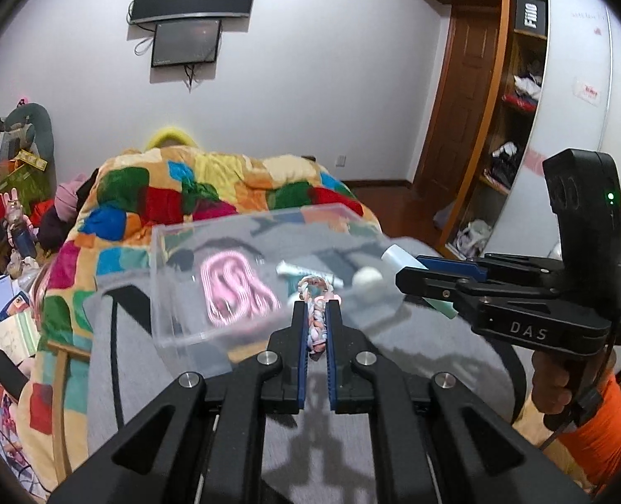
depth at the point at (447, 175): 196.0 cm
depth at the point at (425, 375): 21.6 cm
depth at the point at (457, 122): 171.3 cm
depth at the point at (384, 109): 184.7 cm
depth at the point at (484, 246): 120.6 cm
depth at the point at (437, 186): 209.6 cm
